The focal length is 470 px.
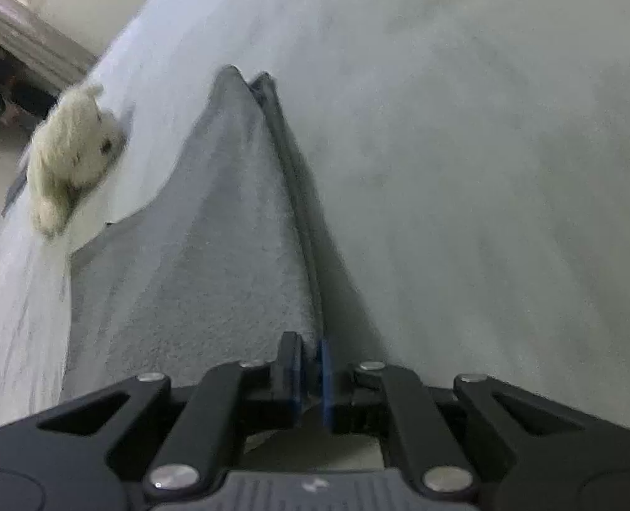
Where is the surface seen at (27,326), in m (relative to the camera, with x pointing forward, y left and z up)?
(0.516, 0.372, -0.097)

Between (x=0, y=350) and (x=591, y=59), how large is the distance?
77.9cm

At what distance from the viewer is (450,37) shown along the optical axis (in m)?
0.215

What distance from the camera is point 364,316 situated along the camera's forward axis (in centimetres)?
17.6

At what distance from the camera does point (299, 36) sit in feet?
1.110

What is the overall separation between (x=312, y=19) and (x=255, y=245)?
22.9cm

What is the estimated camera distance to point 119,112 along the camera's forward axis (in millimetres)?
677

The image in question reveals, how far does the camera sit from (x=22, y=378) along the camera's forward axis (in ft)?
1.489

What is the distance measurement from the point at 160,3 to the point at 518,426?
1.272 meters

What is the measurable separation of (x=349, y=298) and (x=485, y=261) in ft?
0.188

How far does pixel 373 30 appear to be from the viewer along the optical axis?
26.8 cm

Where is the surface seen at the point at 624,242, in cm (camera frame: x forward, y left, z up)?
(11.9, -9.4, 0.3)

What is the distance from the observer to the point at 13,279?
724 millimetres

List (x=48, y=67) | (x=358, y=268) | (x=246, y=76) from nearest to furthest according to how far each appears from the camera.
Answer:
(x=358, y=268) < (x=246, y=76) < (x=48, y=67)

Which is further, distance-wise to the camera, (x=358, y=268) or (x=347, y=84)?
(x=347, y=84)

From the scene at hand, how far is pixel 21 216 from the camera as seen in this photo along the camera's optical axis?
985mm

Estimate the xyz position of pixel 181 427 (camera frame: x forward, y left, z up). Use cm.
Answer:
(7.1, 2.2, -2.8)

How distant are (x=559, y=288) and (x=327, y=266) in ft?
0.326

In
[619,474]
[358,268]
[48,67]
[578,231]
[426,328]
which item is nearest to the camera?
[619,474]

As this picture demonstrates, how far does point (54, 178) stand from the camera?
613mm

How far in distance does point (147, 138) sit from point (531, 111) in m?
0.434

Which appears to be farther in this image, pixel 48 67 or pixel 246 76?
pixel 48 67

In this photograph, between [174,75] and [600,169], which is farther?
[174,75]
